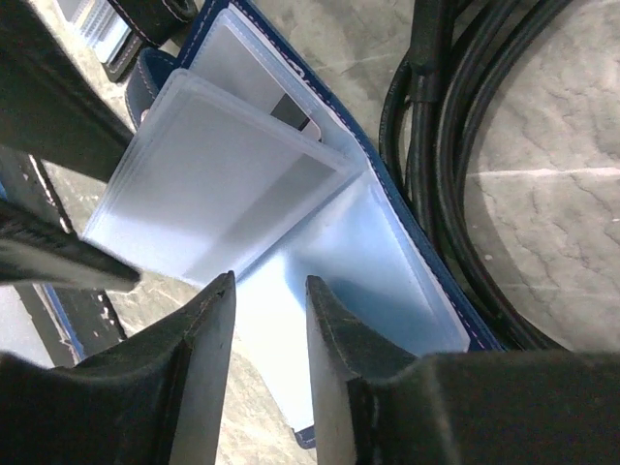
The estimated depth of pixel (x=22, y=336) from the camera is 0.354 m.
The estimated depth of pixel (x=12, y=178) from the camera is 0.286 m.
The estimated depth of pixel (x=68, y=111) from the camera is 0.107 m.
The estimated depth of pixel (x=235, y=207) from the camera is 0.135 m.
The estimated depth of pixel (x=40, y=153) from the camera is 0.125 m.
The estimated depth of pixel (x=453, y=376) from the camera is 0.033 m.
